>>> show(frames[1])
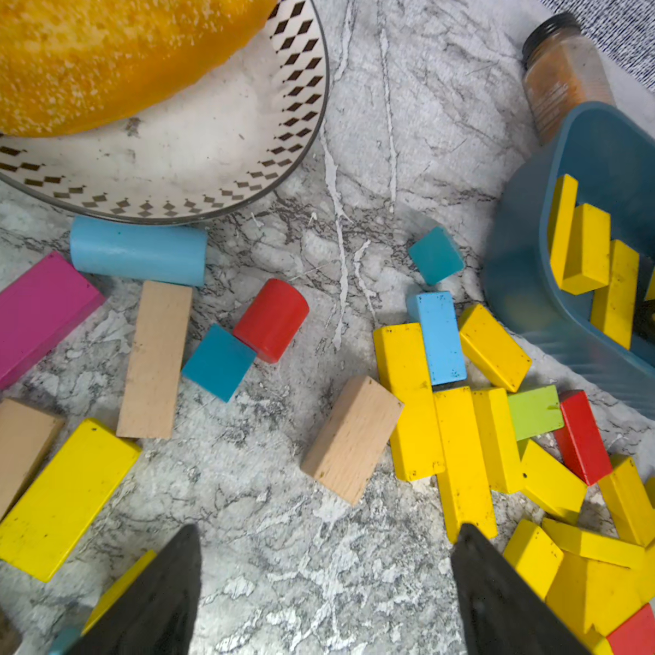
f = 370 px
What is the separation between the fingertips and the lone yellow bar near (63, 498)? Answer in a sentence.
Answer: The gap is 0.136 meters.
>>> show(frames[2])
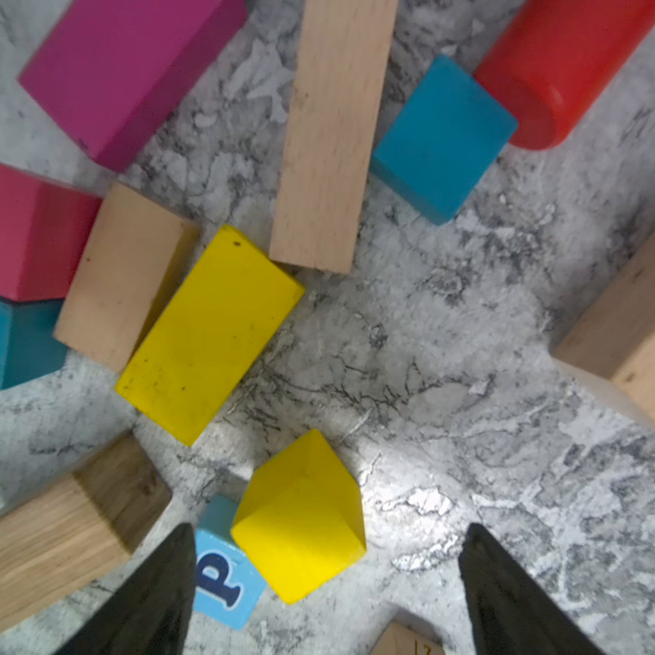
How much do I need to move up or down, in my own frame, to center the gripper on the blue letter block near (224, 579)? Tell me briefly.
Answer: Roughly 0.032 meters down.
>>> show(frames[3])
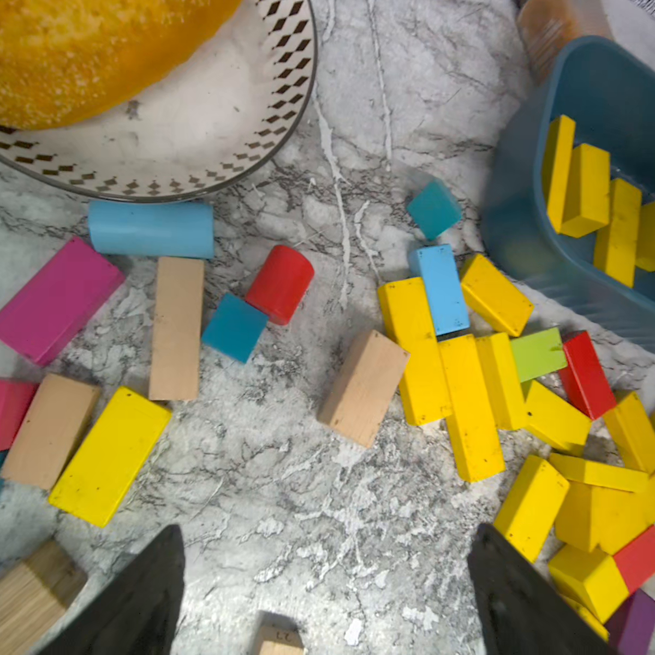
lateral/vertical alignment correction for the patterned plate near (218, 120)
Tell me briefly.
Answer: Approximately 0.063 meters to the left and 0.096 meters up.
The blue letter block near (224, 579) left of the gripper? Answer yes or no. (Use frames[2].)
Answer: Yes.
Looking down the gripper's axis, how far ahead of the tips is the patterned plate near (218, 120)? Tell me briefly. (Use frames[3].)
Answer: Approximately 0.194 meters.
